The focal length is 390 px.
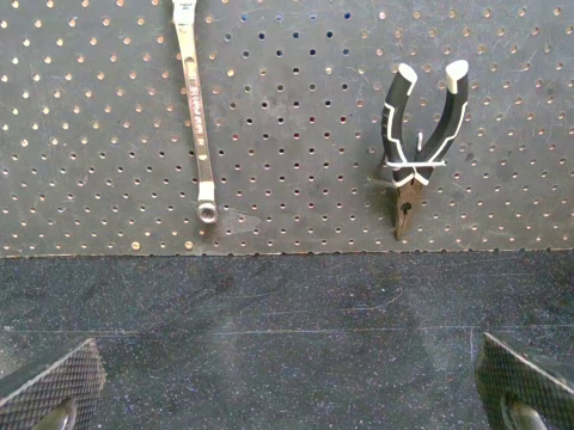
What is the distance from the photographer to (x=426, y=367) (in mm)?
265

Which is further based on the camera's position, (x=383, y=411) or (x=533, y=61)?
(x=533, y=61)

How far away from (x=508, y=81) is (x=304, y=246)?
22.0 cm

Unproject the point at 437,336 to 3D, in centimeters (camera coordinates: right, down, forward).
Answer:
(11.2, 9.0, 29.0)

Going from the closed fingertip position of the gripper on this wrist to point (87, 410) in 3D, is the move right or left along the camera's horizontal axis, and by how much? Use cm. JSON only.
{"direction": "left", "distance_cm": 4.8}

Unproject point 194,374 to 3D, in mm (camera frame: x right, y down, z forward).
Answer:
(-63, 109, 262)

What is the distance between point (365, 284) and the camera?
34.1 centimetres

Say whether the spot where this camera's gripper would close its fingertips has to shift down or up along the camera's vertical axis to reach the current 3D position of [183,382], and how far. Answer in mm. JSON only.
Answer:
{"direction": "down", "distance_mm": 77}

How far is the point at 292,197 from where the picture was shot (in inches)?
13.83

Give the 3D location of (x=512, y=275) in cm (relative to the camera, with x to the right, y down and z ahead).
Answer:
(20.3, 5.4, 35.1)

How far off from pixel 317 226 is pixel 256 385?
0.16 meters

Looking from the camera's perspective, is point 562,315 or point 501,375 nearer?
point 501,375

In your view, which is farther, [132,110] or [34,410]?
[132,110]

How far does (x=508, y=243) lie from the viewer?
0.38m

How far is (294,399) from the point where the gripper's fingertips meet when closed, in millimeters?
171

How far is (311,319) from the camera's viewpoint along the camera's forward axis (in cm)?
30.6

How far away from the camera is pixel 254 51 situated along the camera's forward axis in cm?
29.6

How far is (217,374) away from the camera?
0.26 metres

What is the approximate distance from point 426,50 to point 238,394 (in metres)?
0.28

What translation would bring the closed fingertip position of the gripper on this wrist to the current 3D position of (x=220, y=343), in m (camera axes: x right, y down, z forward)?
(-0.047, 0.059, 0.190)

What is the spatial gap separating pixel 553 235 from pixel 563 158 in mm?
79

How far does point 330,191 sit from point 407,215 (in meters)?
0.07

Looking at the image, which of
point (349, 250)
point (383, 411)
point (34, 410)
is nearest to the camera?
point (34, 410)

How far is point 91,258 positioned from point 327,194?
0.24 metres

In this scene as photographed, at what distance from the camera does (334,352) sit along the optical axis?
10.92 inches

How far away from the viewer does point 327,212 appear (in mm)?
359

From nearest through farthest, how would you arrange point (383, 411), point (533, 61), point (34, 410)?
point (34, 410) < point (383, 411) < point (533, 61)
